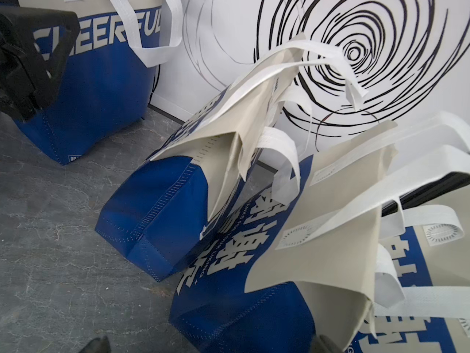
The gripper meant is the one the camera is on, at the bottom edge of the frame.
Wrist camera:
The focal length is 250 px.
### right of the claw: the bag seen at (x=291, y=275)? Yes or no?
yes

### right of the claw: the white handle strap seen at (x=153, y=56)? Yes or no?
no

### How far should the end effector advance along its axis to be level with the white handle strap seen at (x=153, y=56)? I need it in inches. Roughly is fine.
The white handle strap seen at (x=153, y=56) is 14 in ahead.

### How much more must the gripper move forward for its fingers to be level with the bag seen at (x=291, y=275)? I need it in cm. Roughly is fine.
It's 5 cm.

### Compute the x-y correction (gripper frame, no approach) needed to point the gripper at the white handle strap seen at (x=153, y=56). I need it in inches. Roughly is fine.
To line the gripper up with the white handle strap seen at (x=153, y=56) in its own frame, it should move 4 in to the left and 4 in up.

